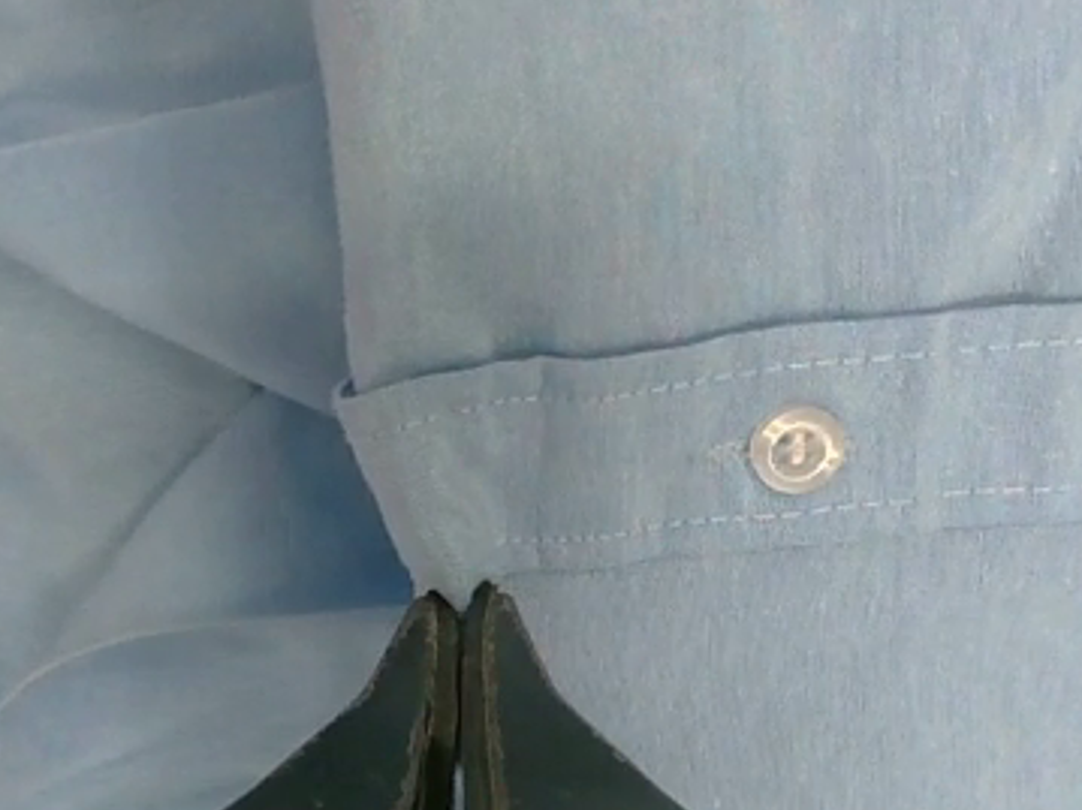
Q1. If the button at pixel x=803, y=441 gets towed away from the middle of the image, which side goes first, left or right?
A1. right

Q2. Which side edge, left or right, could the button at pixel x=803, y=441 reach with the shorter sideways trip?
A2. right

